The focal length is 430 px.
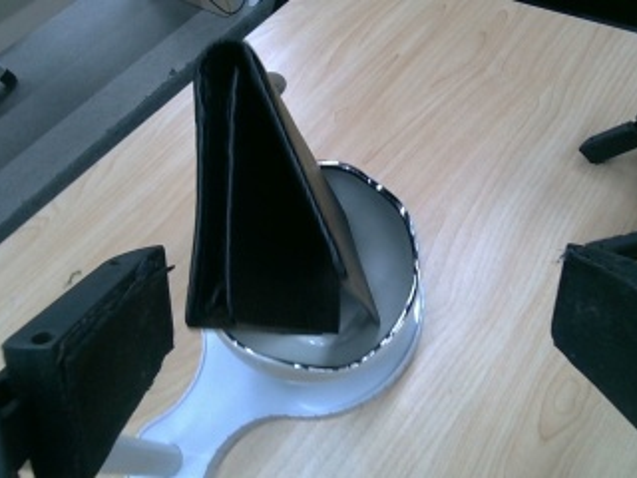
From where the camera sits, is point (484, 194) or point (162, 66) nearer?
point (484, 194)

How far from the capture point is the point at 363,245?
31.1cm

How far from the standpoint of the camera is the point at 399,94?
431 millimetres

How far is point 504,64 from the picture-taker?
1.408 feet

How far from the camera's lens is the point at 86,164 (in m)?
1.253

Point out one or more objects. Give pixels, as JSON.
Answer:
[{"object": "white dish", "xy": [385, 329]}, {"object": "black folded wallet", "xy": [261, 210]}]

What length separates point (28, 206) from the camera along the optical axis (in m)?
1.204

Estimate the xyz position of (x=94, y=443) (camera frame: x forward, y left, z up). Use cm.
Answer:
(6.5, 3.4, -3.1)

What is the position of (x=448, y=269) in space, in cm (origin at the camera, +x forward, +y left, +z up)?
(33.1, -9.9, -2.4)

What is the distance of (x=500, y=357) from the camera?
293 mm

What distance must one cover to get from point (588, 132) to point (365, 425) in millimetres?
309

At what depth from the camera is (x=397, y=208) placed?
0.853 feet

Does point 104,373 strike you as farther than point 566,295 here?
No

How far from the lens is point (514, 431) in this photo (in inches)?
10.63

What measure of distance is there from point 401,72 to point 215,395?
353 mm

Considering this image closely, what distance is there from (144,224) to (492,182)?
1.023 feet

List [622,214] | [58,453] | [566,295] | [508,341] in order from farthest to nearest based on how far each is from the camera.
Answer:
[622,214], [508,341], [566,295], [58,453]

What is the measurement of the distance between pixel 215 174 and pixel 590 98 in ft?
1.289
